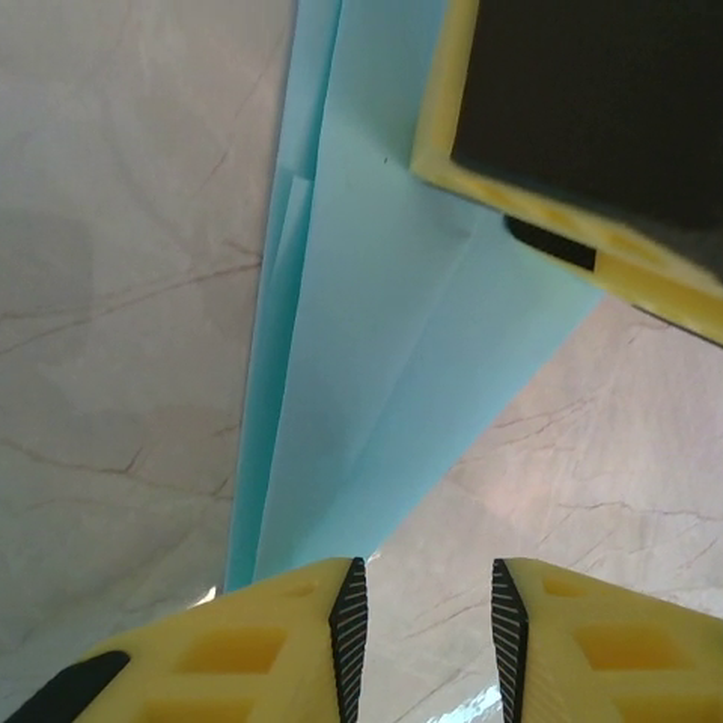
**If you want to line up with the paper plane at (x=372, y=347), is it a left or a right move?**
left

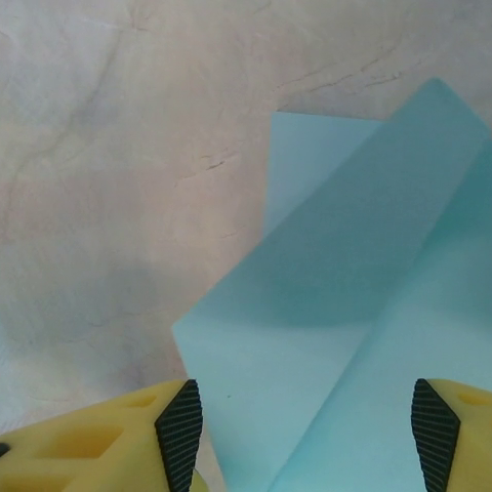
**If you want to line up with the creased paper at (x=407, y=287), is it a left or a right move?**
right

